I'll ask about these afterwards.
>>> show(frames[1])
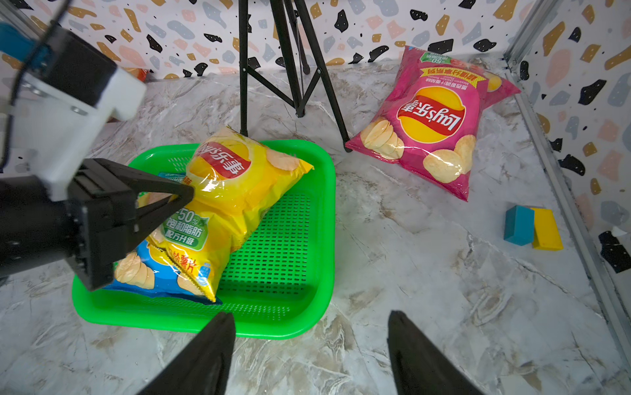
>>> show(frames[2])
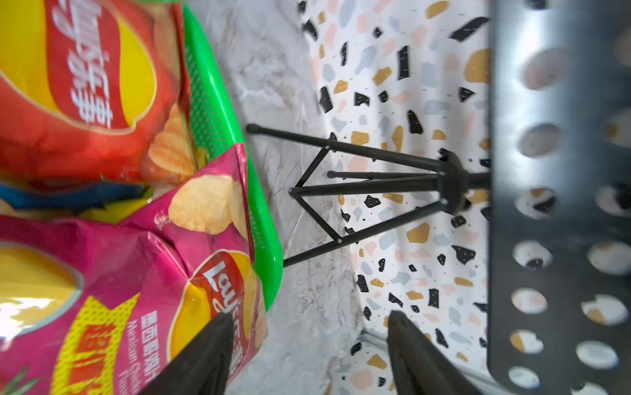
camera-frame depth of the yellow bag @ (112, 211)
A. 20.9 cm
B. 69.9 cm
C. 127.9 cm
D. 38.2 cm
A
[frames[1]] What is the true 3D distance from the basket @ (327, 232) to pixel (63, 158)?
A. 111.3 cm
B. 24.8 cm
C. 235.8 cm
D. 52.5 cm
B
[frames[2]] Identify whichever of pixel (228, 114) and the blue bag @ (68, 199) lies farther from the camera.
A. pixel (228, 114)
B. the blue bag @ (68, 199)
A
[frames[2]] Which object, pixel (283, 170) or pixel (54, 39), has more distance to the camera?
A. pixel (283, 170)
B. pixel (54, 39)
A
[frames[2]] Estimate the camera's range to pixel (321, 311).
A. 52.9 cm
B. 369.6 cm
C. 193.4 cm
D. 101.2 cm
A
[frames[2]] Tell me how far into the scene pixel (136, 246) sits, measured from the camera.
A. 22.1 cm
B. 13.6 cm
B
